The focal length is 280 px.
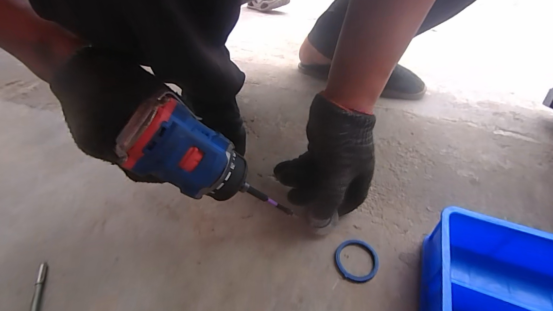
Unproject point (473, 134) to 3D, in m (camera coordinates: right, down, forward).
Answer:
(0.321, -0.034, 0.452)

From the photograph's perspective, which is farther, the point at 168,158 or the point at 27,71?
the point at 27,71

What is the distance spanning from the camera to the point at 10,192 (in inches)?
15.44

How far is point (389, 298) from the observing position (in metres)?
0.288

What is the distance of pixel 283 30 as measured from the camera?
3.764 ft

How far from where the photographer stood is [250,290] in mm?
296

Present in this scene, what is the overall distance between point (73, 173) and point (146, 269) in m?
0.210

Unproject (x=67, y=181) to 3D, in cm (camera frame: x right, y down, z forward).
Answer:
(-30.4, 3.8, 40.3)

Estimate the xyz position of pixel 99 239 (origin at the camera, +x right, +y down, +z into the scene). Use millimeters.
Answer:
(-218, 103, 342)

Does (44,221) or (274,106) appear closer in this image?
(44,221)

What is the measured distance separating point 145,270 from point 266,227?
0.145 m

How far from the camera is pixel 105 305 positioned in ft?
0.945

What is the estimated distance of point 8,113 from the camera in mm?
519

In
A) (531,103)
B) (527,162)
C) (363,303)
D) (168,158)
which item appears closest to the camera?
(168,158)

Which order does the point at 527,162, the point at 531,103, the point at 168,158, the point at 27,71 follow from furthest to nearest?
1. the point at 27,71
2. the point at 531,103
3. the point at 527,162
4. the point at 168,158

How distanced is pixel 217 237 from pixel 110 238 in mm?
133

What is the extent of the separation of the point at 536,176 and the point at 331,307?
352mm

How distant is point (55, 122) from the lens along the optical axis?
49.4cm

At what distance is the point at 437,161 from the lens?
1.358 feet

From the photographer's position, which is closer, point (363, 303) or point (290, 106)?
point (363, 303)

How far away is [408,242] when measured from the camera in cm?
32.9

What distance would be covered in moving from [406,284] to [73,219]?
412mm

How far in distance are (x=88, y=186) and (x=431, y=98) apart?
0.609 metres
